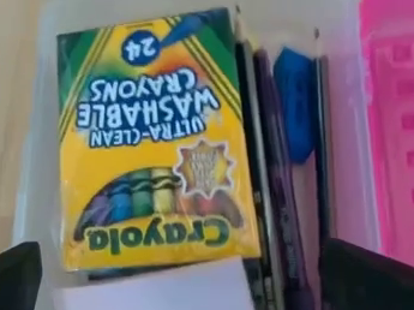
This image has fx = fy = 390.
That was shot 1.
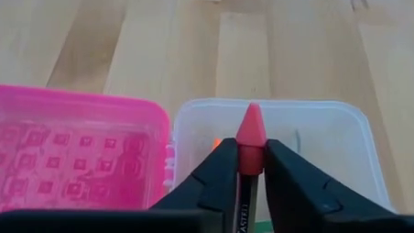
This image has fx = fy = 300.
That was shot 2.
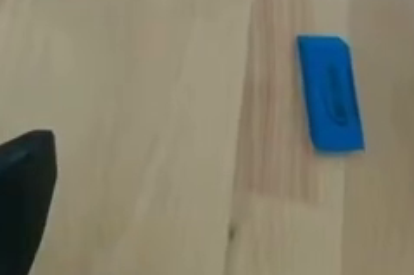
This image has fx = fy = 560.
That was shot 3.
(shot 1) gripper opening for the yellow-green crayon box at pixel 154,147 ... 68 millimeters
